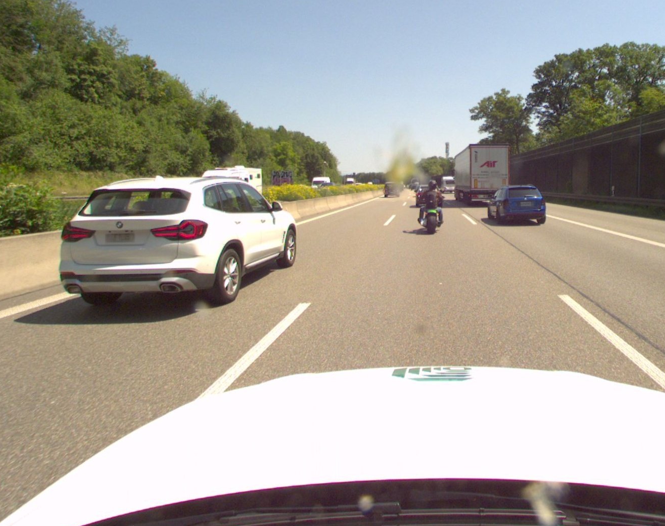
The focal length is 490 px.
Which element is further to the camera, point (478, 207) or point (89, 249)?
point (478, 207)

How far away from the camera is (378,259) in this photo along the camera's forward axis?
33.7 ft

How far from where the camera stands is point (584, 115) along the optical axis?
61883mm

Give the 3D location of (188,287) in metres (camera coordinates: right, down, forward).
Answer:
(-1.52, 0.22, 5.93)

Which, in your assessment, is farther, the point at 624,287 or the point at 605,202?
the point at 605,202

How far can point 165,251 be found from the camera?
5539 millimetres

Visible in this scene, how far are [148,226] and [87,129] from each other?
5230cm

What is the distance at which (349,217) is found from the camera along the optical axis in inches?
932

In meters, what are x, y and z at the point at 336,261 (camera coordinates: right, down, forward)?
(0.16, -0.05, 10.09)

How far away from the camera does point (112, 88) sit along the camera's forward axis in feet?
200

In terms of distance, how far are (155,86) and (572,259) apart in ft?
249

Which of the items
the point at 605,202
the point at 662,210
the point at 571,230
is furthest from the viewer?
the point at 605,202

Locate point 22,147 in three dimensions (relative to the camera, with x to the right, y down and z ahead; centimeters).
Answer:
(-2267, -889, 4087)

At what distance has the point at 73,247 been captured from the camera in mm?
5523

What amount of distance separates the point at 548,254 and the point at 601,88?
69.0 metres

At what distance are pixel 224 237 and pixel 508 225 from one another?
12.9 metres

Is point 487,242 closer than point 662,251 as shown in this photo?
No

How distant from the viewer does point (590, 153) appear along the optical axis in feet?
102

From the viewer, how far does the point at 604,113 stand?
210ft

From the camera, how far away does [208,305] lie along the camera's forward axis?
21.2ft

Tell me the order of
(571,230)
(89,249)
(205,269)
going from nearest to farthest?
1. (89,249)
2. (205,269)
3. (571,230)

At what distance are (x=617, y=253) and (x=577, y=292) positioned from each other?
13.2 ft

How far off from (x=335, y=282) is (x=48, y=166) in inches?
1807
